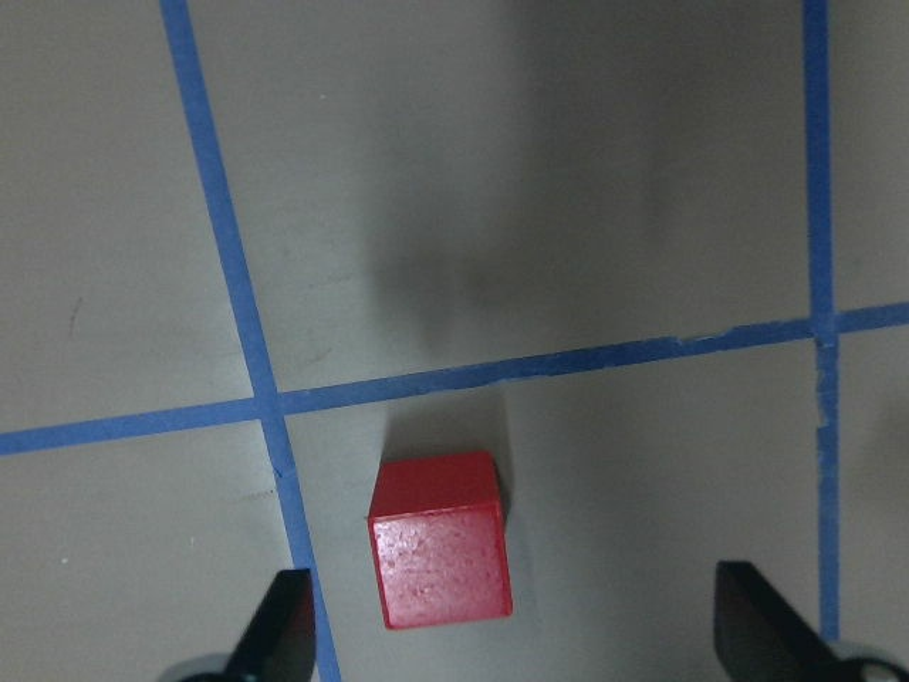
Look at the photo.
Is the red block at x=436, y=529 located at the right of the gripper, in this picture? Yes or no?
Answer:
No
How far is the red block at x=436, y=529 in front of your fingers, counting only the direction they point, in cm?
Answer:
6.2 cm
